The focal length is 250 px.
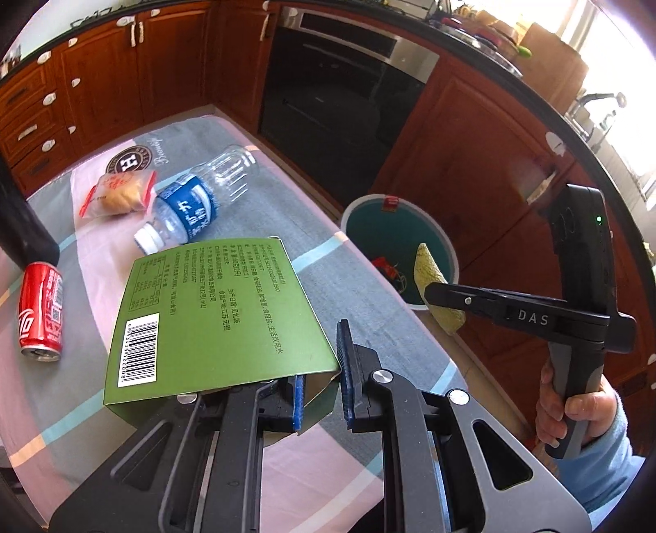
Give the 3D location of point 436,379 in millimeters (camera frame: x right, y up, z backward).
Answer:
(130, -128, -244)

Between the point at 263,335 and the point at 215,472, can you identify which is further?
the point at 263,335

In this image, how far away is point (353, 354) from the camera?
3.62 inches

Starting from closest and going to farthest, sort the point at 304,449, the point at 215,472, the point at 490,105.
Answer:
the point at 215,472, the point at 304,449, the point at 490,105

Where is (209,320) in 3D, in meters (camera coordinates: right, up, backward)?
(-0.045, -0.022, -0.092)

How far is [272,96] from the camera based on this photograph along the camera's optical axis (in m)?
0.820

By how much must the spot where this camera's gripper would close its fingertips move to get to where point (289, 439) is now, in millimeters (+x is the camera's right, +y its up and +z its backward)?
(-27, -118, -53)

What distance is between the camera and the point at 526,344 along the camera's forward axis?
0.564 metres

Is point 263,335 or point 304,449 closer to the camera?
point 263,335

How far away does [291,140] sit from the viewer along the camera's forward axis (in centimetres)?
89.7

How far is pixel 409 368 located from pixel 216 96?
1520mm

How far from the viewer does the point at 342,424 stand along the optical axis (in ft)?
0.659

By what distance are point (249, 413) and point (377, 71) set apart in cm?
72.1

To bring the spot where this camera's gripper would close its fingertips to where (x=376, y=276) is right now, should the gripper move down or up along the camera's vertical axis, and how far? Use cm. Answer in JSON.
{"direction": "up", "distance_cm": 2.3}

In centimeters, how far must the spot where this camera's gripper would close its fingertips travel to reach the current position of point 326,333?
11.8

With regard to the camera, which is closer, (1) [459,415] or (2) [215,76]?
(1) [459,415]

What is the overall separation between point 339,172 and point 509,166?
0.546 metres

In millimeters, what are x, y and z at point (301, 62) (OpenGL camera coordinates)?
(-65, 677, -632)

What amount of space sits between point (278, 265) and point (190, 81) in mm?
1431

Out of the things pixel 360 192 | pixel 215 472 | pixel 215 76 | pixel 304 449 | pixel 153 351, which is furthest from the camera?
pixel 215 76

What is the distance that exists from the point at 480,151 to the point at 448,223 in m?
0.222

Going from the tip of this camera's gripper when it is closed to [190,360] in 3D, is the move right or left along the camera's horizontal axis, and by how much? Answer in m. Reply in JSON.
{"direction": "left", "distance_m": 0.045}

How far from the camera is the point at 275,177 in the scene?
1.101ft

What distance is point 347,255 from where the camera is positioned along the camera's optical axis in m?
0.299

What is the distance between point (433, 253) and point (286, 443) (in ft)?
1.433

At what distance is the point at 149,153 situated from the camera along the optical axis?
0.309 m

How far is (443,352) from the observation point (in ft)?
0.863
